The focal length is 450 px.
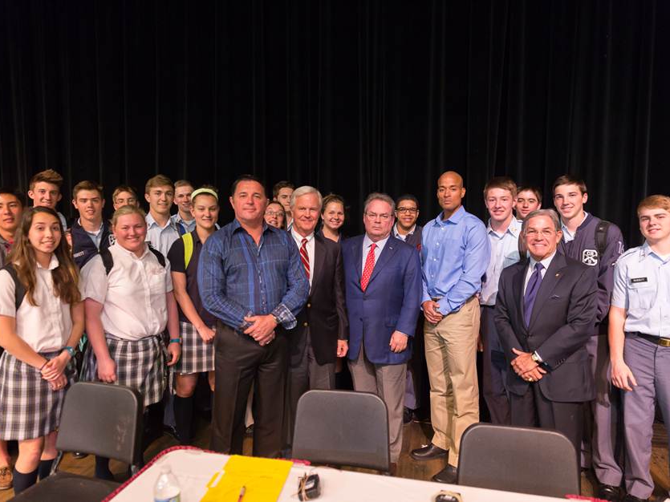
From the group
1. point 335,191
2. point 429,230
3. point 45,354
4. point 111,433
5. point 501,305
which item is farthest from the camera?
point 335,191

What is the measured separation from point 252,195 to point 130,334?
1.04 metres

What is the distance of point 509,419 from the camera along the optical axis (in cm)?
309

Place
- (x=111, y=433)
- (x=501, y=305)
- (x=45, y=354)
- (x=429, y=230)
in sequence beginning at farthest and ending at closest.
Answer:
1. (x=429, y=230)
2. (x=501, y=305)
3. (x=45, y=354)
4. (x=111, y=433)

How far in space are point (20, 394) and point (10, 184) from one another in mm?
4271

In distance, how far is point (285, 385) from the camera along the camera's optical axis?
2676 millimetres

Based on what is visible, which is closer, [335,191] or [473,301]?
[473,301]

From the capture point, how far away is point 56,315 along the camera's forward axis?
224 cm

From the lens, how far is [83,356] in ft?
9.15

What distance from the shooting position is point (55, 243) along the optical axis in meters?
2.22

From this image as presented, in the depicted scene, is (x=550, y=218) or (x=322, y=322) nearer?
(x=550, y=218)

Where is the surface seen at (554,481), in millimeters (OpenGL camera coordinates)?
(761, -801, -1556)

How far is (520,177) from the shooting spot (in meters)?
4.09

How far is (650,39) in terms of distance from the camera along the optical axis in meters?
3.73

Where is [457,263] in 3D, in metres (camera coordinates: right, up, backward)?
(0.80, -0.08, -2.92)

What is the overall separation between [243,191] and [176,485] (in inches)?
62.7

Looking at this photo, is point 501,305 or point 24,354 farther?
point 501,305

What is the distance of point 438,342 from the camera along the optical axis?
2.99 metres

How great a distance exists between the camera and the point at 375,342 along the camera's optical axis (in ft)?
9.16

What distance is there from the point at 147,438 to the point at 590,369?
300 cm

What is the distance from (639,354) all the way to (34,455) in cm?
323

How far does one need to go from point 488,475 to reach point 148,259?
2.07m

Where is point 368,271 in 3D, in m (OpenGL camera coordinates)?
(0.22, -0.13, -2.85)
